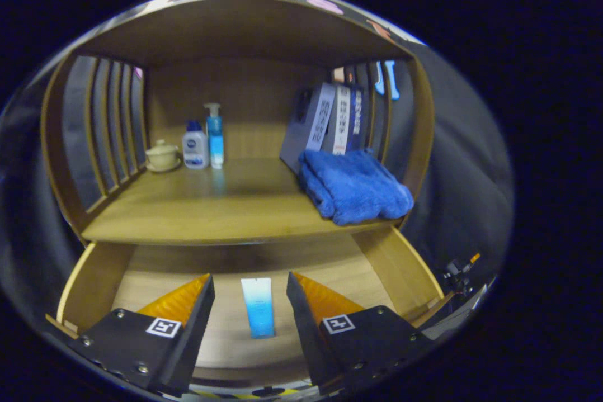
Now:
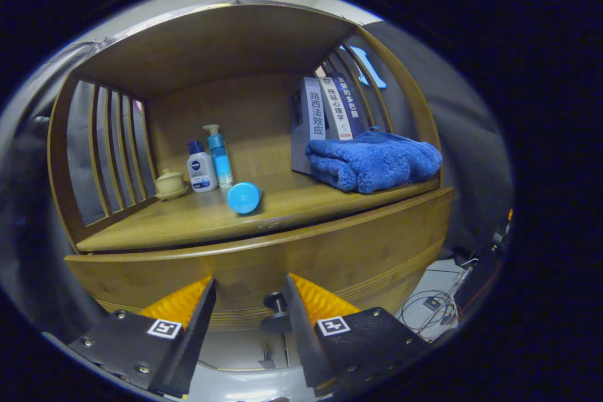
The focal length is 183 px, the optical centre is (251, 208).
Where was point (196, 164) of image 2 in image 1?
[192, 143]
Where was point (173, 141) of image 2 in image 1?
[170, 112]
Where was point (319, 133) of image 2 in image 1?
[316, 141]
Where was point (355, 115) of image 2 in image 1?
[356, 131]
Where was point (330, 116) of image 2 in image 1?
[332, 126]
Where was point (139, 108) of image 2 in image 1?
[139, 75]
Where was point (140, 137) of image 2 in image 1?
[136, 108]
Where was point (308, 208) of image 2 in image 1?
[291, 233]
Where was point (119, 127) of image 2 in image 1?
[117, 100]
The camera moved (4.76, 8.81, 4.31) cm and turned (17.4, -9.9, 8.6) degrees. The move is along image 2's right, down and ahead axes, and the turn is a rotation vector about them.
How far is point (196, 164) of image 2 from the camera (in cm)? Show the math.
Match in image 1: (192, 143)
Lens distortion: too large to triangulate
Depth ≈ 39.3 cm
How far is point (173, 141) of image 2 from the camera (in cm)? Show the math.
Match in image 1: (170, 112)
Lens distortion: too large to triangulate
Depth ≈ 45.7 cm
